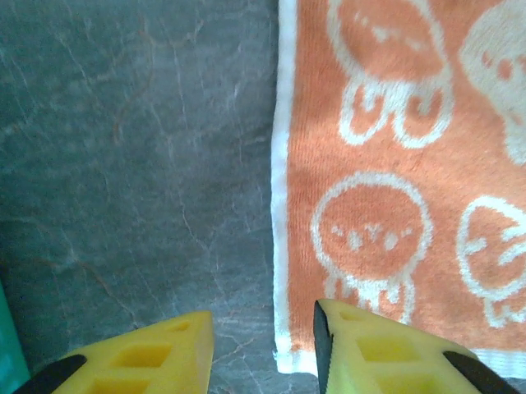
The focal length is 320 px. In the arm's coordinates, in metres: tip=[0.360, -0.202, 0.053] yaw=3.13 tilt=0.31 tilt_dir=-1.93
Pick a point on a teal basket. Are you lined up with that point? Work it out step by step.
Teal basket: pixel (13, 368)
Going straight down, the gripper lands at: (253, 268)
Gap right in the image ≈ -0.095 m
Gap up in the image ≈ -0.035 m
Image right, in the arm's axes = (cos(yaw), sin(yaw)) = (cos(3.13), sin(3.13)) = (-1.000, 0.012)
Image up, in the arm's axes = (-sin(yaw), cos(yaw)) = (-0.012, -1.000)
Move = gap right × image right + gap up × image up = -0.095 × (-1.000, 0.012) + (-0.035) × (-0.012, -1.000) = (0.095, 0.034) m
Goal = tip + move = (0.360, -0.202) + (0.095, 0.034) = (0.455, -0.168) m
Length of the move = √(0.095² + 0.034²) = 0.101 m
Lined up (within 0.02 m)? 0.101 ≥ 0.02, so no
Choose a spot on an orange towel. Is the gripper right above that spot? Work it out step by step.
Orange towel: pixel (399, 139)
Going straight down, the gripper lands at: (253, 268)
Gap right in the image ≈ 0.057 m
Gap up in the image ≈ 0.051 m
Image right, in the arm's axes = (cos(yaw), sin(yaw)) = (cos(3.13), sin(3.13)) = (-1.000, 0.012)
Image up, in the arm's axes = (-sin(yaw), cos(yaw)) = (-0.012, -1.000)
Move = gap right × image right + gap up × image up = 0.057 × (-1.000, 0.012) + 0.051 × (-0.012, -1.000) = (-0.058, -0.050) m
Goal = tip + move = (0.360, -0.202) + (-0.058, -0.050) = (0.302, -0.252) m
Length of the move = √((-0.058)² + (-0.050)²) = 0.077 m
Lined up (within 0.02 m)? 0.077 ≥ 0.02, so no
